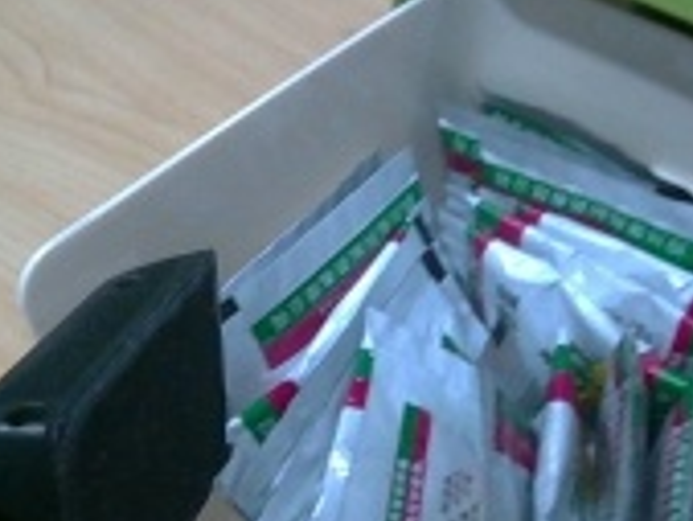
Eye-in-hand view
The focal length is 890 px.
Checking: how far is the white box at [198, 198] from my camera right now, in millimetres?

178 millimetres

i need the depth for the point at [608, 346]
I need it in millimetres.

183 millimetres

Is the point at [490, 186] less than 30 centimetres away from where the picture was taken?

yes

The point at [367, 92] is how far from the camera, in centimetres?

20.1 centimetres

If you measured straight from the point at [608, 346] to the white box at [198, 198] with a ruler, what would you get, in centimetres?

8.9 centimetres

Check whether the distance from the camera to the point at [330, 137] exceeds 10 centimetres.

yes

